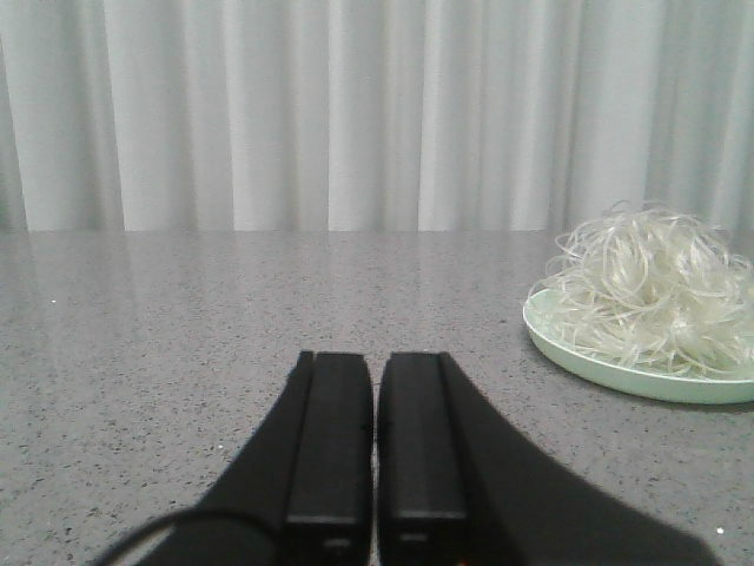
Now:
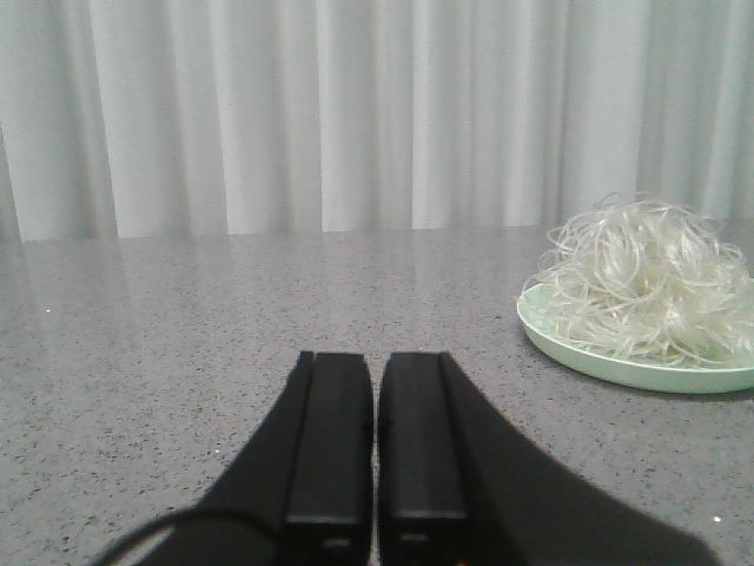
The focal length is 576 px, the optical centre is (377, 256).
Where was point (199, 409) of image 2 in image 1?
[203, 404]
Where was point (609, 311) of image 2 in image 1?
[616, 319]
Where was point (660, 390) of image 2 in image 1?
[665, 400]
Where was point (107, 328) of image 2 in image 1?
[113, 320]
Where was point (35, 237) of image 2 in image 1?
[42, 227]
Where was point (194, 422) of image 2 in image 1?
[198, 417]
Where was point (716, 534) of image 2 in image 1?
[719, 546]
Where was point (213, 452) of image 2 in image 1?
[217, 447]
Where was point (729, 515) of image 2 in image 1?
[733, 527]
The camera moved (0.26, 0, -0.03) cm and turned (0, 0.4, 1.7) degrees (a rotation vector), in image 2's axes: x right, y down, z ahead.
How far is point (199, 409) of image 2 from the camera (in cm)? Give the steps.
Match in image 1: (203, 404)
Lens distortion: small
Without the rotation = (203, 404) rotated by (0, -0.4, -1.7) degrees = (203, 409)
Shift in x = 203 − 199 = 4 px, too small to triangulate
Depth ≈ 34.8 cm
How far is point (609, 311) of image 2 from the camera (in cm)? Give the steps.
Match in image 1: (616, 319)
Lens distortion: small
Without the rotation = (616, 319) rotated by (0, -0.4, -1.7) degrees = (613, 312)
Shift in x = 613 − 609 = 4 px, too small to triangulate
Depth ≈ 38.0 cm
